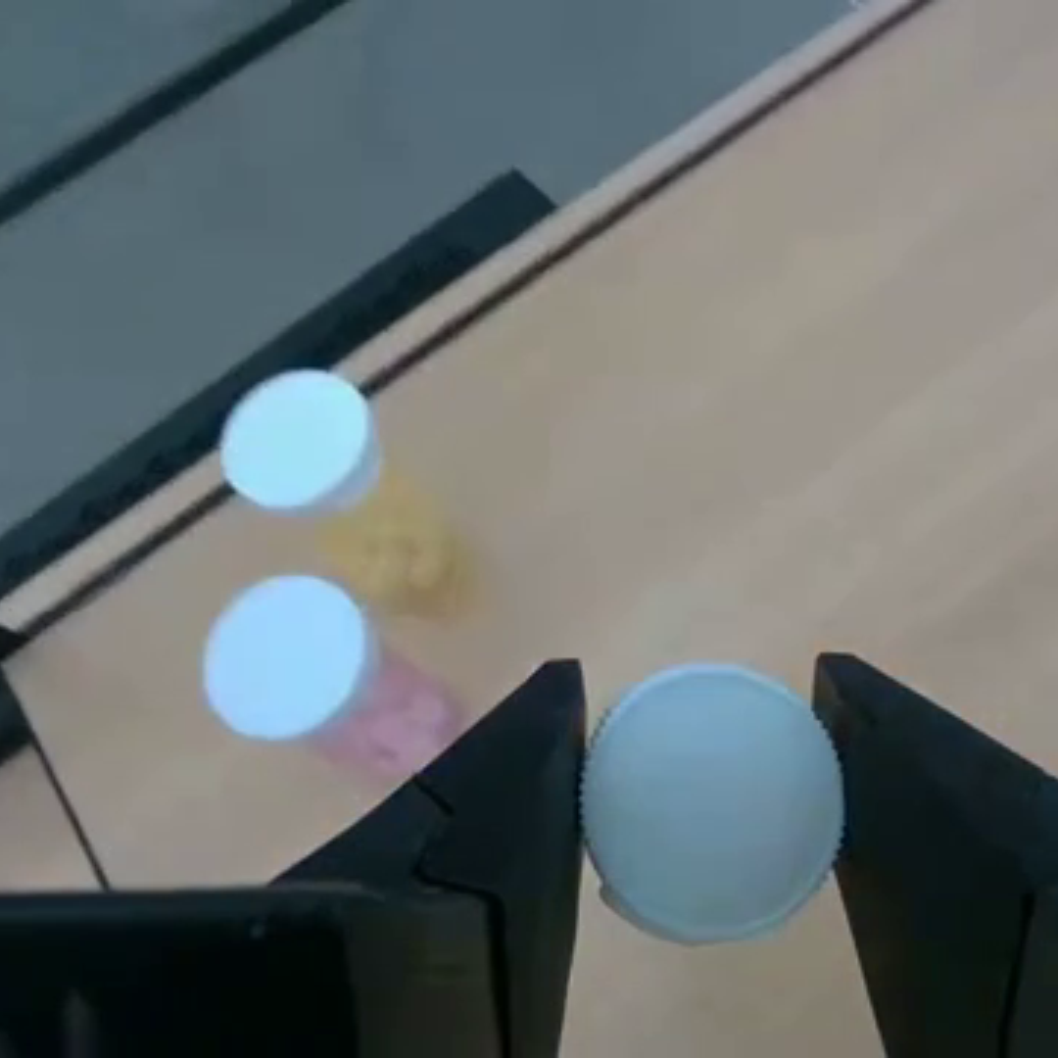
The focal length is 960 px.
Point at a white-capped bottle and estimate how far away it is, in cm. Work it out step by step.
Pixel: (712, 800)
Endpoints: (712, 665), (712, 944)
Apparent span = 944 - 665 = 279 px
Physical span ≈ 2.6 cm
Distance from the camera = focal length · physical span / apparent span = 960 · 2.6 / 279 = 8.9 cm
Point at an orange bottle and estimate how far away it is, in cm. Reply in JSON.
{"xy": [330, 468], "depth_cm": 15.6}
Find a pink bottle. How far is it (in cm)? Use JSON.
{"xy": [310, 662], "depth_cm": 14.0}
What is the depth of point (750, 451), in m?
0.22
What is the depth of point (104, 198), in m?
1.52
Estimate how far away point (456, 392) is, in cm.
23.2
